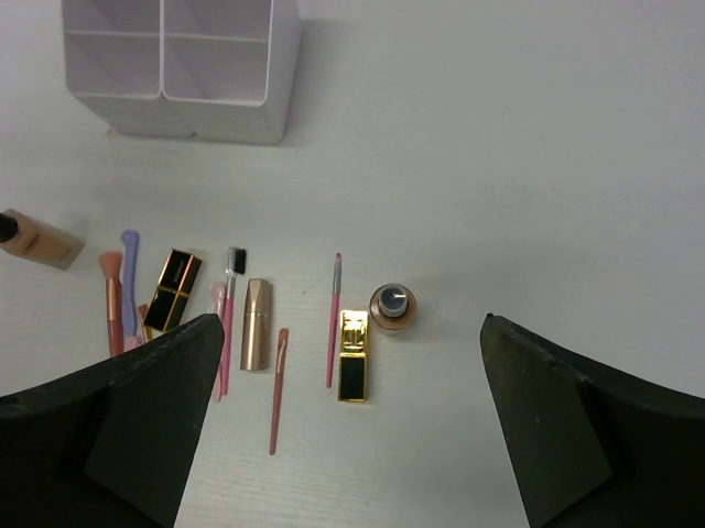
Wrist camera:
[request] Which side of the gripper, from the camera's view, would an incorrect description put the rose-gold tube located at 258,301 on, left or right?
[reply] right
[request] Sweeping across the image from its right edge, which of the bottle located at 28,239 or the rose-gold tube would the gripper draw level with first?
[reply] the rose-gold tube
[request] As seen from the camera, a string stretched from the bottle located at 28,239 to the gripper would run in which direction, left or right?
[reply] right
